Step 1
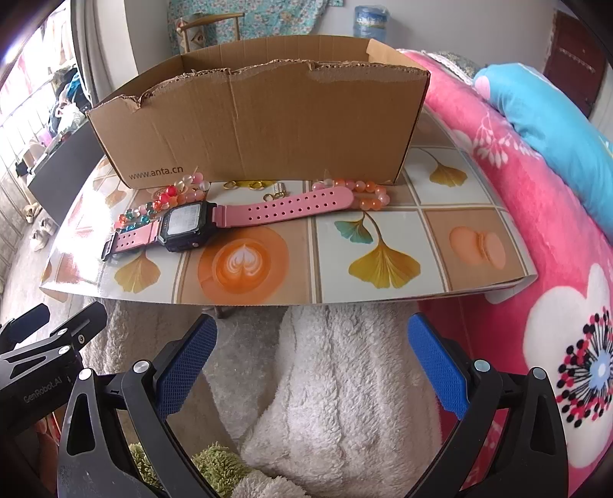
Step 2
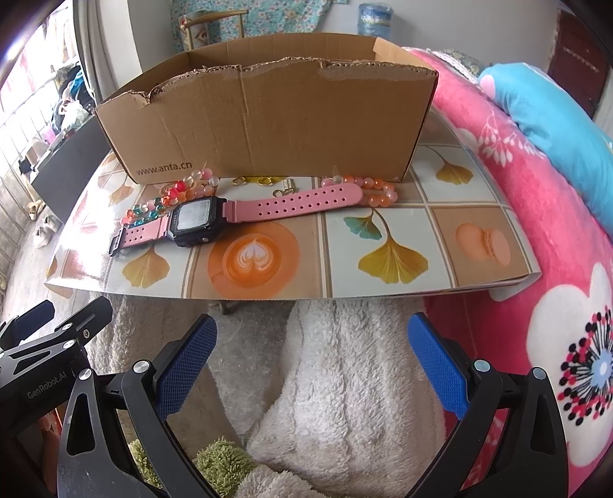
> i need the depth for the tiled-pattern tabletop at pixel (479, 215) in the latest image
~17.8 cm
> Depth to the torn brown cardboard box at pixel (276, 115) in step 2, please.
~15.5 cm
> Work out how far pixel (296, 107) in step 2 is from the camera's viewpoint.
~14.9 cm
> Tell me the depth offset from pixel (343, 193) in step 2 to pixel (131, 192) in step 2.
~2.9 cm
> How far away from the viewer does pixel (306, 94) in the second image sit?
~13.9 cm
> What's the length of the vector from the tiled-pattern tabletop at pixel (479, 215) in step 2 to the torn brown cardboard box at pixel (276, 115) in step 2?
~19.7 cm
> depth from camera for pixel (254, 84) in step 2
~13.1 cm
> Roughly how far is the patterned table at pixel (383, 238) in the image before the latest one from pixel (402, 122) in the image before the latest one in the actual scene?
~9.1 cm
